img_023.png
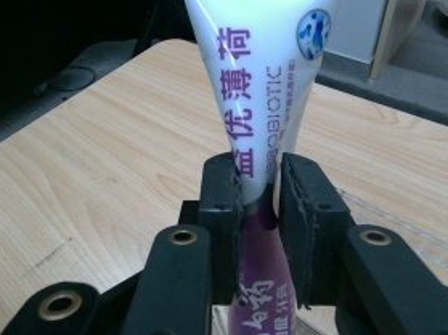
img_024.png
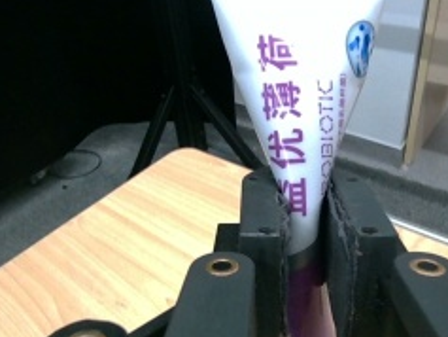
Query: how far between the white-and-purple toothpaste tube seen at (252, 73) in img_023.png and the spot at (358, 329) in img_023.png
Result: 0.058 m.
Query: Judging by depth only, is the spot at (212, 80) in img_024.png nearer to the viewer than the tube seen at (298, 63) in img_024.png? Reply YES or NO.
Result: NO.
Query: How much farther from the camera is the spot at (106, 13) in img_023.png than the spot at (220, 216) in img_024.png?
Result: 1.004 m.
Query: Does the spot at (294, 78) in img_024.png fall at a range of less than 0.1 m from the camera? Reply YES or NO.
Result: YES.
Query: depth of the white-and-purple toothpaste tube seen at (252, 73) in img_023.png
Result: 0.081 m.
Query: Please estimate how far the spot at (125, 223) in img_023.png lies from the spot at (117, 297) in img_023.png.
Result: 0.203 m.
